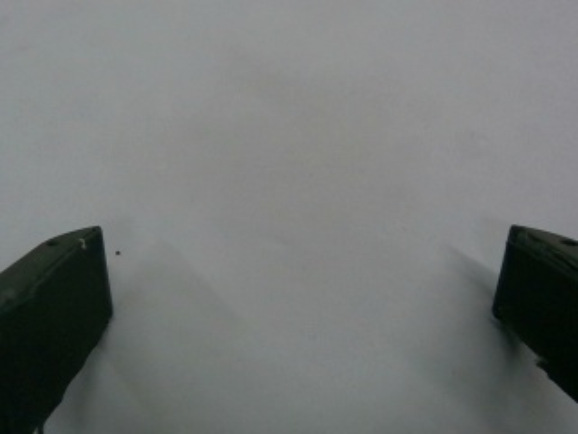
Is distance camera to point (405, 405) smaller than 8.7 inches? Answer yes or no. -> yes
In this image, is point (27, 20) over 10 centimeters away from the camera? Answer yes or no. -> yes
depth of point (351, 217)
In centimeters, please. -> about 10.8 centimeters
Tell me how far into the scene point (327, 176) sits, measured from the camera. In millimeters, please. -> about 113 millimeters
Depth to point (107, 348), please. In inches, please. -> about 3.6 inches
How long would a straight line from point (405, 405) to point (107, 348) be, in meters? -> about 0.070 meters
